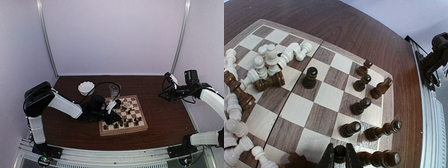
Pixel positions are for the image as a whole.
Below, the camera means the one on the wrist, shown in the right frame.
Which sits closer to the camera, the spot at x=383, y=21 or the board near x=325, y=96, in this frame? I'd say the board near x=325, y=96.
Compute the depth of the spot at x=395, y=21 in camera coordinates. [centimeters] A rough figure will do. It's 44 centimeters away.
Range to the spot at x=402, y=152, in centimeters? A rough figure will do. Roughly 16 centimeters from the viewpoint.
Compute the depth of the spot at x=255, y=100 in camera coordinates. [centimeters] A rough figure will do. Close to 10 centimeters.
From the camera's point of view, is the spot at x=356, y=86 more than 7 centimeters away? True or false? true
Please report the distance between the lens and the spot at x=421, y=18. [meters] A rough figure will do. About 0.39 meters from the camera.
